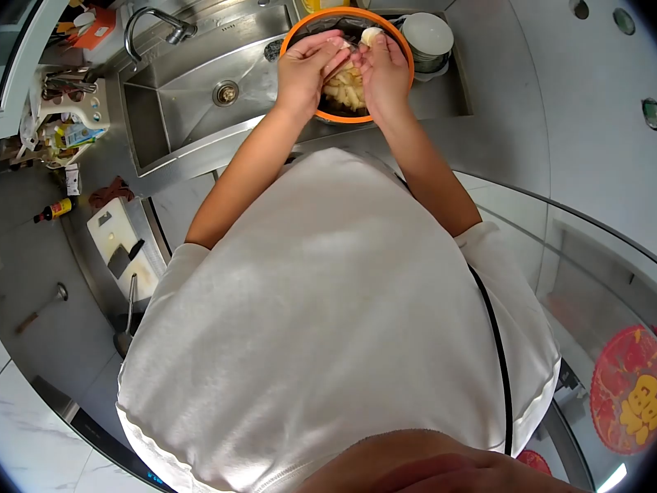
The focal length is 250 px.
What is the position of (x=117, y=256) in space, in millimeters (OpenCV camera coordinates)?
(-857, 45, 765)

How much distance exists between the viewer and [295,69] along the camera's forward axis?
28.3 centimetres

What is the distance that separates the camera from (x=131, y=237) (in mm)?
735

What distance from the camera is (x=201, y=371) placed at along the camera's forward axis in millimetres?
169

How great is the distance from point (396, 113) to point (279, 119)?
0.159 meters

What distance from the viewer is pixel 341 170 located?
1.125 feet

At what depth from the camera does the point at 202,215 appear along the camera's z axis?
1.115 feet

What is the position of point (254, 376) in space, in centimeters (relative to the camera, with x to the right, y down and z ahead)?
(-5.5, 10.0, 16.9)

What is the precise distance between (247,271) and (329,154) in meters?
0.227

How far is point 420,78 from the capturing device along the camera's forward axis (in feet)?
1.720

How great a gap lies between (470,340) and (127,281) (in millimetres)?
1137

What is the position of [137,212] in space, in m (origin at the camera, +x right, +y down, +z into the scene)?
(-0.677, -0.118, 0.710)

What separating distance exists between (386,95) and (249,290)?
0.295 m

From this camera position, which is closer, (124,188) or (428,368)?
(428,368)

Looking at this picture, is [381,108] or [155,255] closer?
[381,108]

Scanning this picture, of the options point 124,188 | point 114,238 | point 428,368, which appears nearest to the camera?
point 428,368

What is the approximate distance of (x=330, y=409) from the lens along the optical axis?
0.149m

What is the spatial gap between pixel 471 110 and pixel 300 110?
0.558 meters

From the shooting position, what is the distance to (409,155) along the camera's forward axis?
333mm

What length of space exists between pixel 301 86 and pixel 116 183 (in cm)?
82.7

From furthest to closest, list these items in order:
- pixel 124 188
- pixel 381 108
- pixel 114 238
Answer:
pixel 114 238 → pixel 124 188 → pixel 381 108

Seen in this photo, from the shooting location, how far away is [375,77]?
0.931 ft
